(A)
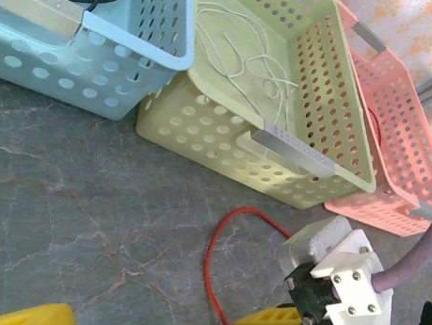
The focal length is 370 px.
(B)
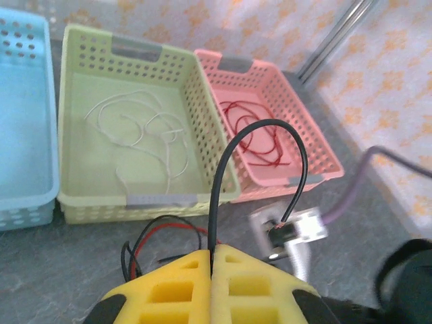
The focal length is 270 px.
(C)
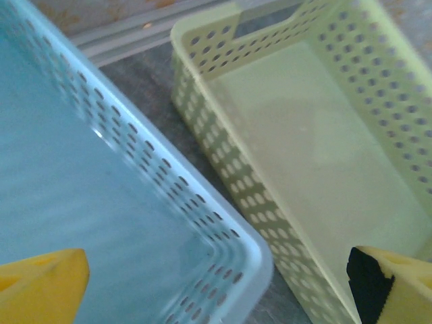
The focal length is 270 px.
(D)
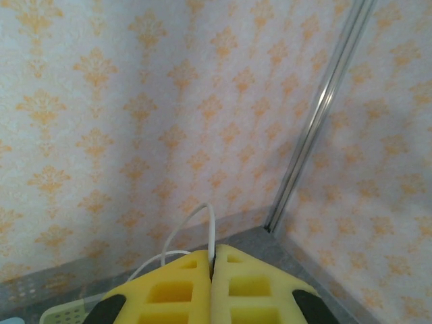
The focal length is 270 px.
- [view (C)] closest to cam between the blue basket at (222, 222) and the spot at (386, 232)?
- The blue basket at (222, 222)
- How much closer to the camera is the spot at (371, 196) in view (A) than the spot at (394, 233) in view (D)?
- 24.7 cm
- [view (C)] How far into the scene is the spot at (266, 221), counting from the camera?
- 19.8 cm
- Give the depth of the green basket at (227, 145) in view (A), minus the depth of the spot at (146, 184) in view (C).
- 5.8 cm
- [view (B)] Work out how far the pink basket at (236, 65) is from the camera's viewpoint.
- 54.9 cm
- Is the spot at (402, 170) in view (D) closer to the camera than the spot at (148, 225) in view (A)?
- No
